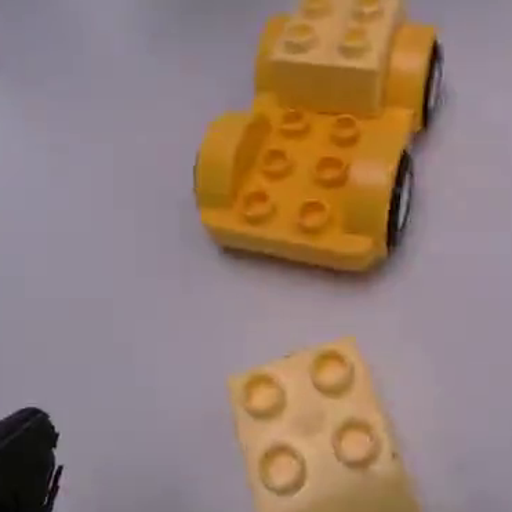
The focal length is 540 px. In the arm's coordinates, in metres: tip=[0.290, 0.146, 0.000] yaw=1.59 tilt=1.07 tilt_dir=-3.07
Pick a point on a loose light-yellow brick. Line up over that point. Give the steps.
Loose light-yellow brick: pixel (319, 440)
Where the gripper would land: (327, 462)
Error right in the picture ≈ -0.002 m
Error up in the picture ≈ 0.004 m
Picture right, in the arm's axes = (cos(yaw), sin(yaw)) = (cos(1.59), sin(1.59)) = (-0.019, 1.000)
Picture up, in the arm's axes = (-sin(yaw), cos(yaw)) = (-1.000, -0.019)
Move = error right * picture right + error up * picture up = -0.002 * (-0.019, 1.000) + 0.004 * (-1.000, -0.019) = (-0.004, -0.002) m
Target = tip + move = (0.290, 0.146) + (-0.004, -0.002) = (0.286, 0.144) m
Length of the move = sqrt((-0.004)^2 + (-0.002)^2) = 0.004 m
Lined up to begin with (within 0.02 m)? 0.004 < 0.02, so yes
